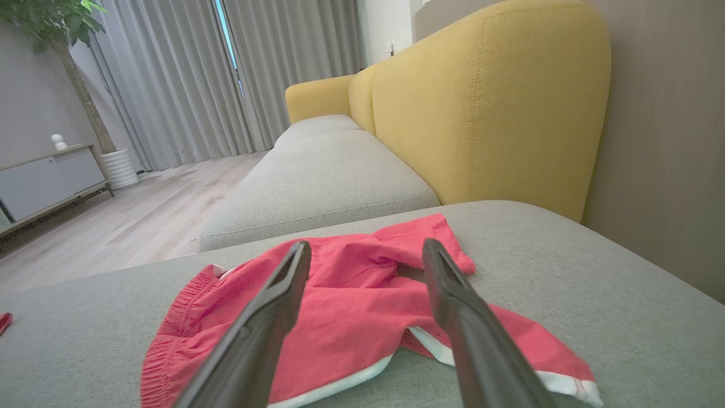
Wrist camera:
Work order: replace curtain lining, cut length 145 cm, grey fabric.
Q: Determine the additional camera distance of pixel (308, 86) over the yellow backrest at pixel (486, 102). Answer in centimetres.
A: Close to 204.9 cm.
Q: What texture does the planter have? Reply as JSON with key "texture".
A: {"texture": "ribbed"}
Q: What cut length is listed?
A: The listed cut length is 145 cm.
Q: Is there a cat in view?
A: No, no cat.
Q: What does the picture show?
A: A gripper is over a red garment with white trim on a grey seat, with a yellow-backed sofa, curtains and a potted plant behind it.
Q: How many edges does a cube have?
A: Twelve edges
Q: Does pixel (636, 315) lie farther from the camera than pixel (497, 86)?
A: nope
